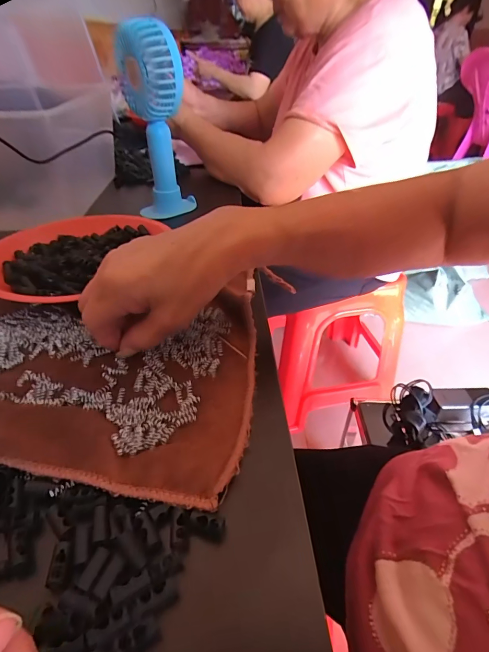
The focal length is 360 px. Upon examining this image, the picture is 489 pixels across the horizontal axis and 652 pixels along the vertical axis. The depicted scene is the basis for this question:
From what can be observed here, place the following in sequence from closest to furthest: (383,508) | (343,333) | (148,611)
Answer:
(148,611) < (383,508) < (343,333)

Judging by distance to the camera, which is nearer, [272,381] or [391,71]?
[272,381]

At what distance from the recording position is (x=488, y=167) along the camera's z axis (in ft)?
0.940

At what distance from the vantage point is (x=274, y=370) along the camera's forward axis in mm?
429

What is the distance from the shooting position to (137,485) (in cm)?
19.9

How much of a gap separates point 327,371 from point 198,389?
1351mm

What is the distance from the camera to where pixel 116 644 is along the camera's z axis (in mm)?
151

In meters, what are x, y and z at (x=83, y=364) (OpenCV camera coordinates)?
(-0.127, 0.031, 0.285)

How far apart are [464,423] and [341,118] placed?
65.4 centimetres

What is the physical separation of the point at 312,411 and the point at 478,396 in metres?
0.431

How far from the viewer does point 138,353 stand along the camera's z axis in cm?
28.7

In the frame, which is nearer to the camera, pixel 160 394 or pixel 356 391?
pixel 160 394

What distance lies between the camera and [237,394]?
0.262 meters

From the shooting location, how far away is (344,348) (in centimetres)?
152.4

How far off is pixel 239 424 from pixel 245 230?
0.136 meters

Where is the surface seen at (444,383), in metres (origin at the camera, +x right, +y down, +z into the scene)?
(0.874, 0.252, 1.587)

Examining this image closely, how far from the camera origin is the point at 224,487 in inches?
8.02

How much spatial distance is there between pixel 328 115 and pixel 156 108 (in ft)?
0.899

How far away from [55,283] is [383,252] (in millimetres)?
298

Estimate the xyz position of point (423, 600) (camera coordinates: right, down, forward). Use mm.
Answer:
(118, 180, 239)

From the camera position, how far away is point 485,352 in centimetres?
157.2

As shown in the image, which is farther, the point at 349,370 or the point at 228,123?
the point at 349,370

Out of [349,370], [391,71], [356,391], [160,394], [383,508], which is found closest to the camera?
[160,394]
